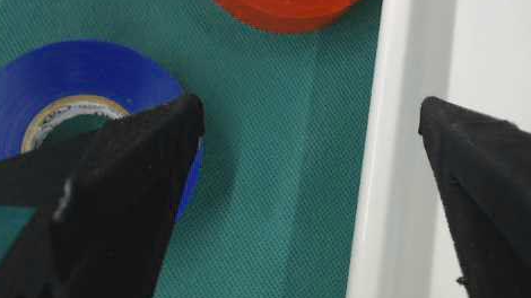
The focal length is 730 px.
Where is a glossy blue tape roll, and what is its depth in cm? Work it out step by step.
Location: (62, 80)
Edges: (47, 45), (72, 116)
Span in pixels = sqrt((72 - 47)**2 + (116 - 45)**2) = 75 px
Physical span ~ 2.5 cm
Depth = focal length * physical span / span in pixels = 730 * 2.5 / 75 = 24.3 cm
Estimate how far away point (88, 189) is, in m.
0.095
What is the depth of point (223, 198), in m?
0.260
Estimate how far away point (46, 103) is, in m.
0.237
